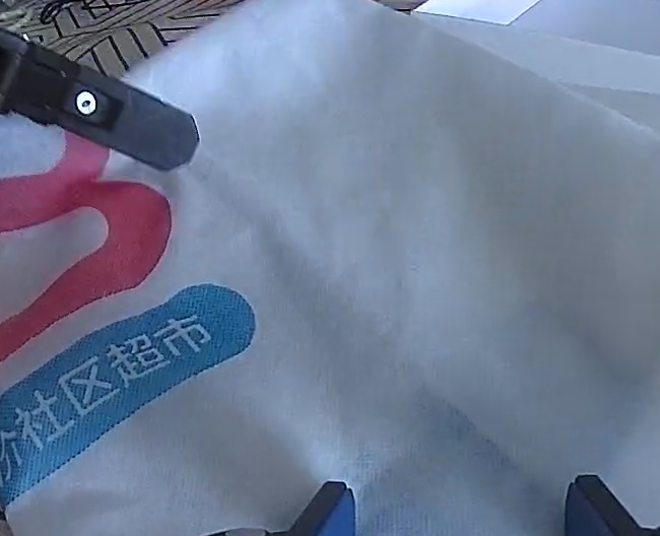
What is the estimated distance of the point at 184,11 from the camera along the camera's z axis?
1.494 feet

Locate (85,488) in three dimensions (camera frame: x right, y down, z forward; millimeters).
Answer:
(-61, 52, 174)

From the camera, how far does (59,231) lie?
0.720 ft

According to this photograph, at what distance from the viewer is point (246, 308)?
197 millimetres

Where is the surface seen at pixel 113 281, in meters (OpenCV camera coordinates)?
(-0.062, 0.003, 0.210)

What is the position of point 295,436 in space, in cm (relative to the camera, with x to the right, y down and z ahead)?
(-0.8, 3.6, 16.2)

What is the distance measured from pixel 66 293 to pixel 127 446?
0.176 feet

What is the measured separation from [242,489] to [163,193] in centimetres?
10.4

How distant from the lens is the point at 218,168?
0.760 feet

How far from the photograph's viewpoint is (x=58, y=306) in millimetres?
208

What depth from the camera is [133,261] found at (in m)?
0.214

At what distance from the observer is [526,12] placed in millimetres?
387

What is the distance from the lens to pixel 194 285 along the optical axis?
0.677ft

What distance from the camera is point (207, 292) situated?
0.669ft
